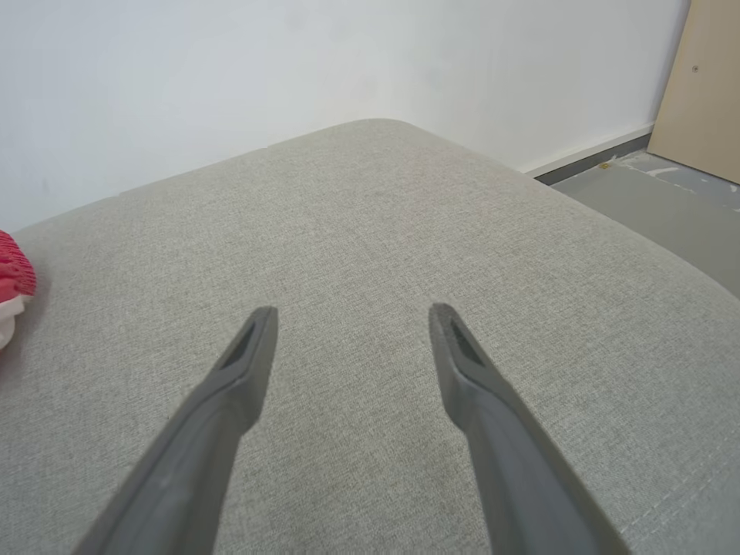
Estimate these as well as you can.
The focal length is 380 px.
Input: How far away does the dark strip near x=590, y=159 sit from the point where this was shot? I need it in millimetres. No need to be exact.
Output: 903 mm
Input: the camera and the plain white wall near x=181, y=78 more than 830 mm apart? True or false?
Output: false
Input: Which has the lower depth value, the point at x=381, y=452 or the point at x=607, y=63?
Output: the point at x=381, y=452
